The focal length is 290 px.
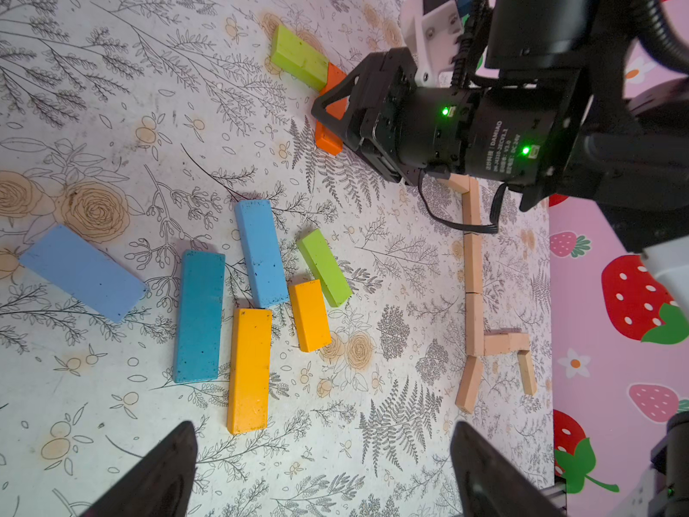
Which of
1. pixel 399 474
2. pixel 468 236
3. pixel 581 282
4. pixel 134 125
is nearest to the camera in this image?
pixel 134 125

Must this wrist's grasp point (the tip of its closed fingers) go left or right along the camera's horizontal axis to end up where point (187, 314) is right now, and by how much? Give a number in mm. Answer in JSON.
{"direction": "left", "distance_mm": 108}

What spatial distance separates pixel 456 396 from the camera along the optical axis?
0.422 metres

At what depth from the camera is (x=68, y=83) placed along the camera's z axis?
0.182 metres

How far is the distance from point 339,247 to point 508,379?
42.6 cm

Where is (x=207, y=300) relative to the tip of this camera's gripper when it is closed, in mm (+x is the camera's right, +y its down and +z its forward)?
(-97, -24, 117)

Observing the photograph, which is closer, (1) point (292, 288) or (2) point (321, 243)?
(1) point (292, 288)

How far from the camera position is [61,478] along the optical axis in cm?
15.6

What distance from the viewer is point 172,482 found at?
0.240ft

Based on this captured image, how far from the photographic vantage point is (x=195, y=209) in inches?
8.85

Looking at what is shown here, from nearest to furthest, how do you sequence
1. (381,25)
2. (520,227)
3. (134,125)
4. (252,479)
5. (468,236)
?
(134,125) < (252,479) < (381,25) < (468,236) < (520,227)

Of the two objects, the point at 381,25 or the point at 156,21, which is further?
the point at 381,25

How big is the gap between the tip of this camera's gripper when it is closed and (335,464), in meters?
0.231

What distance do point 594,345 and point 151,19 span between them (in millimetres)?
904

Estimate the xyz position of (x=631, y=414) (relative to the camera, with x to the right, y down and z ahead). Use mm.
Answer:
(571, 292, 604)

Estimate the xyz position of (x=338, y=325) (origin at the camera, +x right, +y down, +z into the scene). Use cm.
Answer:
(-0.8, 6.7, 30.1)

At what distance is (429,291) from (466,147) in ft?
0.768

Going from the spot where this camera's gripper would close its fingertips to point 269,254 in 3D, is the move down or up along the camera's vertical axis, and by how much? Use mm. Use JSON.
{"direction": "up", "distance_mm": 56}

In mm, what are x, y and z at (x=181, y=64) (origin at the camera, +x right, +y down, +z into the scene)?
(-133, -147, 231)

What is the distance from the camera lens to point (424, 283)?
403 mm

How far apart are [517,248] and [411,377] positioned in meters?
0.400

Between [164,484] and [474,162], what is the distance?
225 mm

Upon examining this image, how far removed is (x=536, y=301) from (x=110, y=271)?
74.3 cm

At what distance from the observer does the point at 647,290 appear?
63.0cm

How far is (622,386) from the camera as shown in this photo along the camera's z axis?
0.622 metres

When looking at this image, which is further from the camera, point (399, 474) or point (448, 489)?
point (448, 489)

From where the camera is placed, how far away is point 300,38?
313mm
